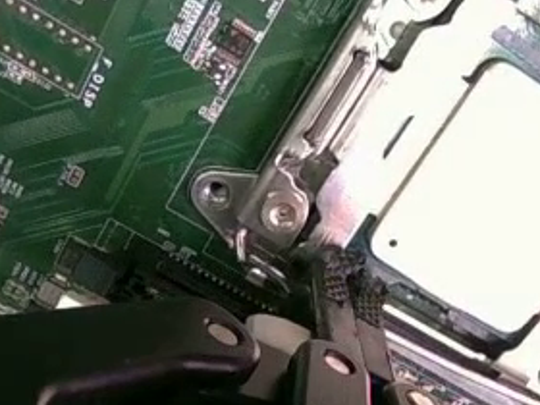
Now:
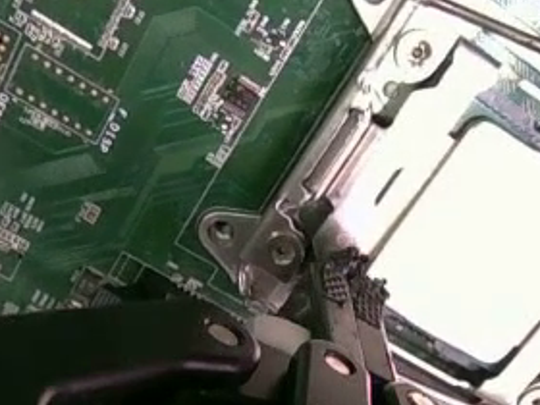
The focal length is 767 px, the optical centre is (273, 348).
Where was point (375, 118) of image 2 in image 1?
[381, 63]
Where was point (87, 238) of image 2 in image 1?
[71, 203]
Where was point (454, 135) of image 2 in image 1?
[468, 79]
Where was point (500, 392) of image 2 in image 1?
[520, 365]
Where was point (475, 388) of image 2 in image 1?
[492, 361]
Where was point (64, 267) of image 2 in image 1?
[46, 236]
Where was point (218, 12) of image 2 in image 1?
out of view
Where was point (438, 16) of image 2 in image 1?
out of view
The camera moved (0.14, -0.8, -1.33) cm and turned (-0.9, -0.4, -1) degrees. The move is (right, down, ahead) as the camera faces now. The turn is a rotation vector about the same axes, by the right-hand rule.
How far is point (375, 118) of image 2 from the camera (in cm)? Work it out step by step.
In image 1: (381, 63)
Lens distortion: small
With the camera's turn undone = (381, 63) rotated by (0.9, 0.4, 1) degrees = (392, 51)
Disparity in y = 51 - 118 = -67 px
Pixels from centre = 51 - 348 = -297 px
Depth = (focal length * move down - pixels from centre * move ahead) / disparity = (767 * (-0.8) - (-297) * (-1.33)) / (-67) = (-613.6 - 395.01) / (-67) = -1008.61 / (-67) = 15.1 cm
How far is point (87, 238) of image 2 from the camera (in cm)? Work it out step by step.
In image 1: (71, 203)
Lens distortion: small
With the camera's turn undone = (71, 203) rotated by (0.9, 0.4, 1) degrees = (79, 187)
Disparity in y = 187 - 238 = -51 px
Pixels from centre = 187 - 348 = -161 px
Depth = (focal length * move down - pixels from centre * move ahead) / disparity = (767 * (-0.8) - (-161) * (-1.33)) / (-51) = (-613.6 - 214.13) / (-51) = -827.73 / (-51) = 16.2 cm
